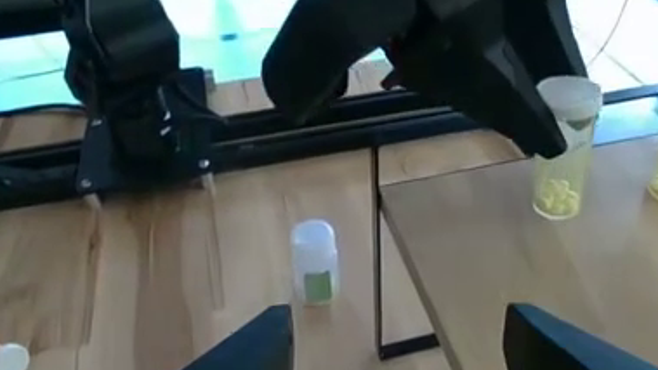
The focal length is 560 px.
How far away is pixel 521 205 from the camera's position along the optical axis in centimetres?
28.0

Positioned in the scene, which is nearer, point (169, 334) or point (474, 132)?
point (169, 334)

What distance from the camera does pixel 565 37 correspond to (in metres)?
0.255

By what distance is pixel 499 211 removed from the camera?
0.278 m

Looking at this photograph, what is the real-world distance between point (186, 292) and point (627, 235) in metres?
0.318

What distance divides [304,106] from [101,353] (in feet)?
0.911

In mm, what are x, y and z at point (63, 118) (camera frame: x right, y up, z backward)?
(-298, 73, -651)

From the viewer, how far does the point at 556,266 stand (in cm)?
24.9

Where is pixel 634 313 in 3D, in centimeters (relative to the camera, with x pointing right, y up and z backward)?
(12.8, -5.4, -22.6)

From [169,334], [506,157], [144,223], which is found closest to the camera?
[169,334]

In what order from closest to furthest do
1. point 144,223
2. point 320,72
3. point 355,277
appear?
point 320,72 → point 355,277 → point 144,223

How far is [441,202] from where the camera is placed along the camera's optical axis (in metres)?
0.286

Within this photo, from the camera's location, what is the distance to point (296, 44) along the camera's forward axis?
0.691ft

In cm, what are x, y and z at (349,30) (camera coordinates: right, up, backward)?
(0.8, 5.4, -20.3)

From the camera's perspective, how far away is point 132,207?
526 millimetres

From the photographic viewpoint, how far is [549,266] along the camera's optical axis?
9.79 inches

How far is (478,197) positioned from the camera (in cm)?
28.7

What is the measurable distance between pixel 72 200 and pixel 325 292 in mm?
277

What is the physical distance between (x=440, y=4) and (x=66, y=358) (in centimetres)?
35.0

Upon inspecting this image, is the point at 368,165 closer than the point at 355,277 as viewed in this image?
No

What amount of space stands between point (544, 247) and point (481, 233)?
0.029 m

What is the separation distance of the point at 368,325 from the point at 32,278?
27.8 cm

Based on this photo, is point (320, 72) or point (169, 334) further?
point (169, 334)
